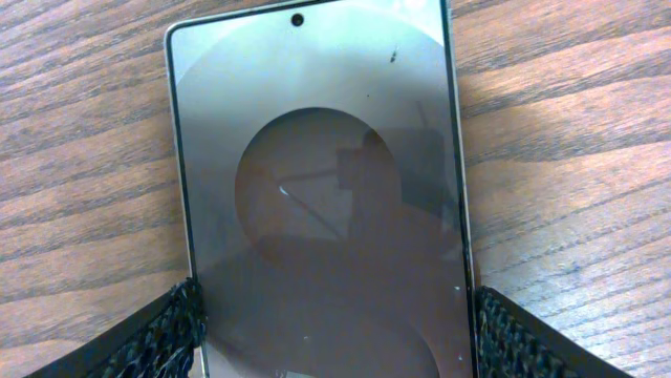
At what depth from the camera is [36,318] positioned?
110 mm

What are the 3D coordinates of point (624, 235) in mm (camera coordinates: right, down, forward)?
(78, 13, 92)

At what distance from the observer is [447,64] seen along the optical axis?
0.090 metres

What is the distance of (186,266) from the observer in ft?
0.341

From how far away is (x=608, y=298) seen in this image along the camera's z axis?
0.093m

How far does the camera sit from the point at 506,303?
82 millimetres

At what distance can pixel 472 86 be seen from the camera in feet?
0.306

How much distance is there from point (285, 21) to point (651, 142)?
0.338 ft

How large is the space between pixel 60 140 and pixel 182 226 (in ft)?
0.158

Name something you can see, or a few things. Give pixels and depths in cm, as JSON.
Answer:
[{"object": "phone", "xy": [316, 158], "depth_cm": 9.3}]

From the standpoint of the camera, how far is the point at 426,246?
0.302ft

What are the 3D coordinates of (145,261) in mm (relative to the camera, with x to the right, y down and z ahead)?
(-60, 23, 105)

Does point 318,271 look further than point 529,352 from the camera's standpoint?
Yes

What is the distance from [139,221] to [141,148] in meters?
0.022

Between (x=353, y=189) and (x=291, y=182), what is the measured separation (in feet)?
0.056

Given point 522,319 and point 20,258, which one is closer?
point 522,319

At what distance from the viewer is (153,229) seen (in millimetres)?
104
